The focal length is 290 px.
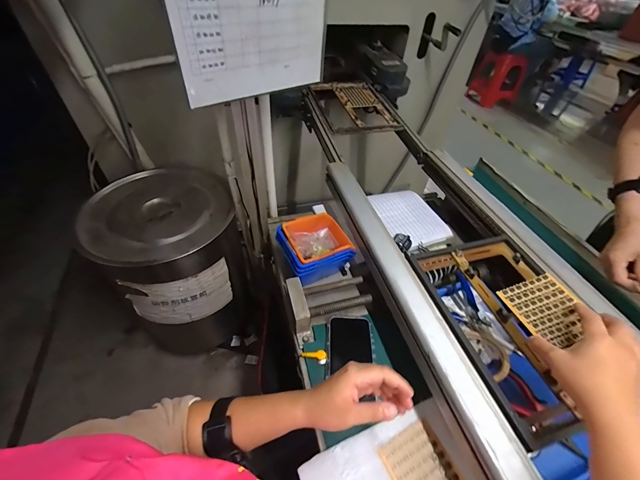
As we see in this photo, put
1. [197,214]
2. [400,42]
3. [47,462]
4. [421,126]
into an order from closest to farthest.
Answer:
[47,462], [197,214], [400,42], [421,126]

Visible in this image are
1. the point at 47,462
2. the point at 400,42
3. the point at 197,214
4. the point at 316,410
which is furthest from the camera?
the point at 400,42

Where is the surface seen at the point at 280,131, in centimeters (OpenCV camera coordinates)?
(-15.4, -42.0, 112.0)

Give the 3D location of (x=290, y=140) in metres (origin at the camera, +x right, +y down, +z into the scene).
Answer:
(-0.121, -0.402, 1.175)

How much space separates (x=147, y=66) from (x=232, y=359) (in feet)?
3.407

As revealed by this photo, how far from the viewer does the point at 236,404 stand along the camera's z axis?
1.225 ft

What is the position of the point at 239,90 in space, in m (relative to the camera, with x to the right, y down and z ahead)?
(-0.107, -0.198, 0.384)

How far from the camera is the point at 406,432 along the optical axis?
42.6 cm

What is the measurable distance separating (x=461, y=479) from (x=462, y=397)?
124 mm

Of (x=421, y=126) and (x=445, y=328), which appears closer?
(x=445, y=328)

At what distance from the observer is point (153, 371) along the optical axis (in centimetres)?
122.9

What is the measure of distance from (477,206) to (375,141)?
75.4 cm

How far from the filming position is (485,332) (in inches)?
20.13

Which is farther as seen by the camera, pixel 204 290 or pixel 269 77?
pixel 204 290

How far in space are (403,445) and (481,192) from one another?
541 mm

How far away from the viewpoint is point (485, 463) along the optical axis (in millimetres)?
326

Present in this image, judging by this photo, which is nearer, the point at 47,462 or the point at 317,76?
the point at 47,462

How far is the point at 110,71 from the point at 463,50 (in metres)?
1.239

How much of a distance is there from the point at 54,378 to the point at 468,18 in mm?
2178

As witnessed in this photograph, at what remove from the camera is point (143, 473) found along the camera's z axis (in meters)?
0.212

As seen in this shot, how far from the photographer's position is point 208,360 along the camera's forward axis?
1206mm

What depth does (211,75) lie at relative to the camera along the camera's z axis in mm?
352

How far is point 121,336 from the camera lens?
1239 millimetres
